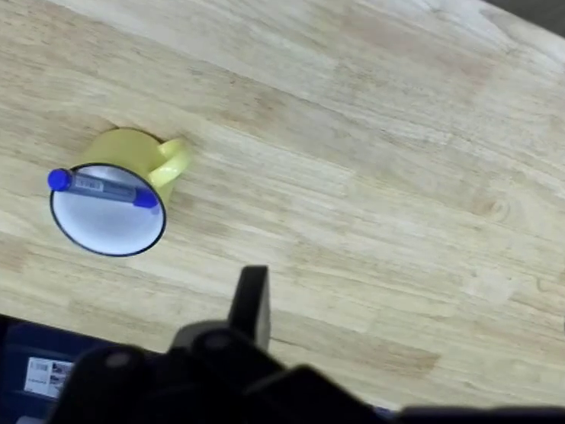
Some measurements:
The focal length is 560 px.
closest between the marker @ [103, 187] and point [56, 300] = the marker @ [103, 187]
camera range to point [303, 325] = 26.8 inches
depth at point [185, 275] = 25.2 inches
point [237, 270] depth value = 25.0 inches
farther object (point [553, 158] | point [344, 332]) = point [344, 332]
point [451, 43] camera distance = 19.4 inches
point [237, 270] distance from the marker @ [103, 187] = 8.2 inches
